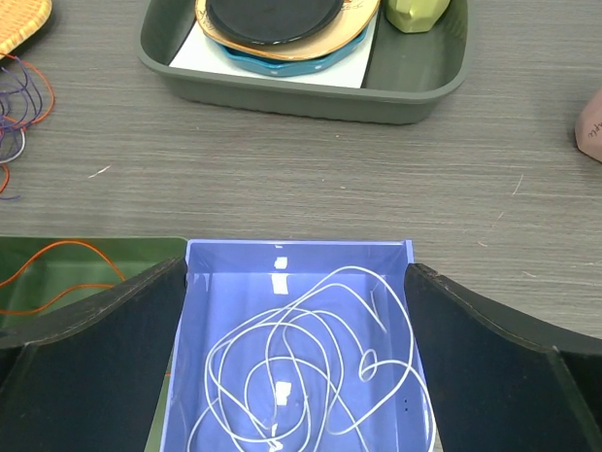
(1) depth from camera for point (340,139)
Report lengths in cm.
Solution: 41.0 cm
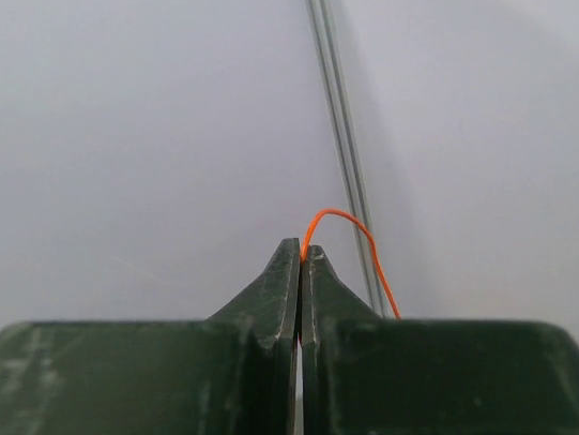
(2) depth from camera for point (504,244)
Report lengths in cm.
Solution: 59.8 cm
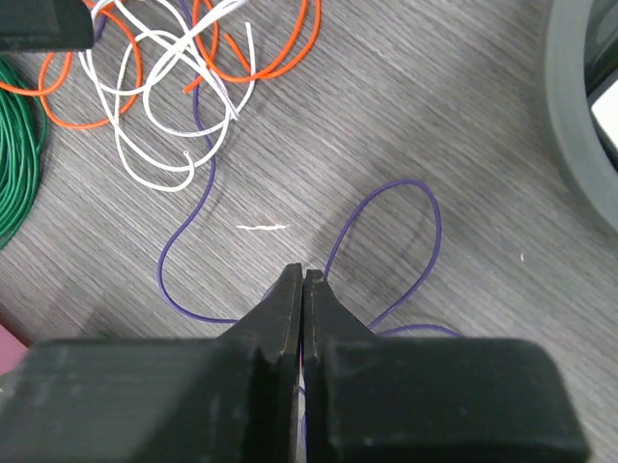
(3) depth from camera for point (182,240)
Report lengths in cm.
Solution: 18.8 cm
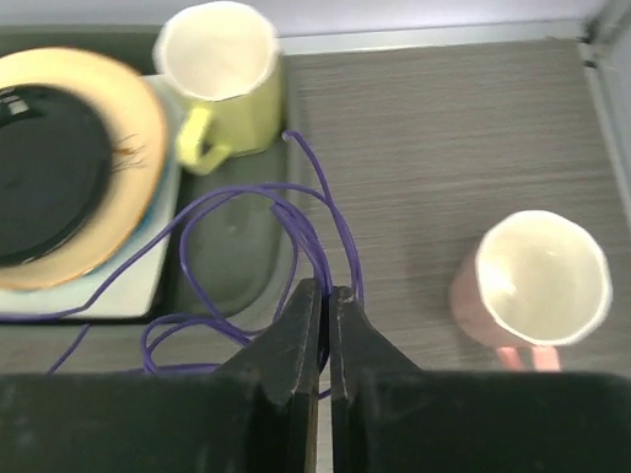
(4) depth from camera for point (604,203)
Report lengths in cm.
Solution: 42.0 cm
